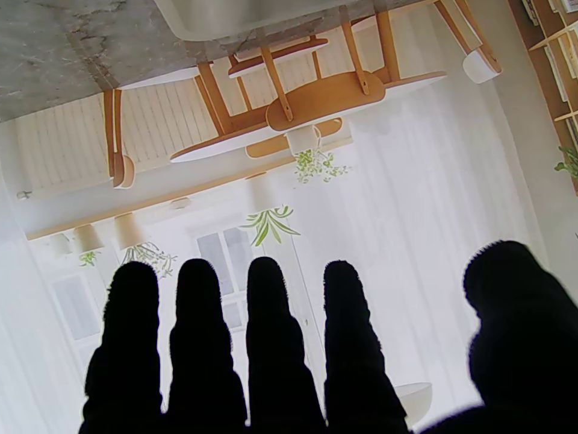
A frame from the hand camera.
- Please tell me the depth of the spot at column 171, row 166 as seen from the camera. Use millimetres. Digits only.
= 490
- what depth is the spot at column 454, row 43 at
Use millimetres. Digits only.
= 484
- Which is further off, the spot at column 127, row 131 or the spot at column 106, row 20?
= spot at column 127, row 131
